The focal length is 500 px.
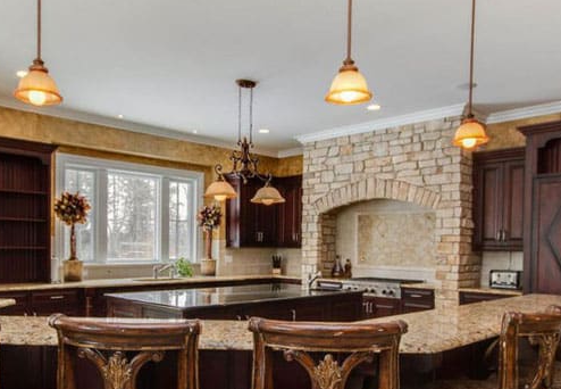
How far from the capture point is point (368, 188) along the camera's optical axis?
6.77 meters

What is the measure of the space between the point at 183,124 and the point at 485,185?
3766mm

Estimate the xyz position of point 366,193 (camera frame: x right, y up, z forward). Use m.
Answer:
(1.09, -0.02, 6.78)

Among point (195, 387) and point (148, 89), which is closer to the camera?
point (195, 387)

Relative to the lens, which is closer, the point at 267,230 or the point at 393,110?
the point at 393,110

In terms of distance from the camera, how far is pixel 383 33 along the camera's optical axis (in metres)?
3.96

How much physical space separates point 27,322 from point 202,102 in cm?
388

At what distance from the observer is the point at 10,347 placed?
192 cm

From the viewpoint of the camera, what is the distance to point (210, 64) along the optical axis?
14.6 ft

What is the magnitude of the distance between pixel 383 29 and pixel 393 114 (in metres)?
2.57

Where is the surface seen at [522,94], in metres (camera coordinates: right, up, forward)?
(2.43, 0.98, 5.61)

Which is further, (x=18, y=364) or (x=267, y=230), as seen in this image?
(x=267, y=230)

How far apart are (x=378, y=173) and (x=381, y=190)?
8.9 inches

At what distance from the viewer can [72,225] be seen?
227 inches

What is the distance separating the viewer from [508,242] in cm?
602

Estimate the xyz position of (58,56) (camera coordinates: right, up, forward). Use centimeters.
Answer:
(-186, 115, 413)

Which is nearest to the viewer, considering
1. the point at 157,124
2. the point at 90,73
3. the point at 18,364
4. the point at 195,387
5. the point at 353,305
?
the point at 195,387

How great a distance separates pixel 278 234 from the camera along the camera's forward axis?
8.13 m

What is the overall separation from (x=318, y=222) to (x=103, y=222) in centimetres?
301

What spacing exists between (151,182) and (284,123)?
2.12 meters

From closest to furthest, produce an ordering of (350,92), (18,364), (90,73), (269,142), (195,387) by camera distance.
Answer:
(195,387)
(18,364)
(350,92)
(90,73)
(269,142)

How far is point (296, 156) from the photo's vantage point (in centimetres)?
834

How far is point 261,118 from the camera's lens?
6370 millimetres
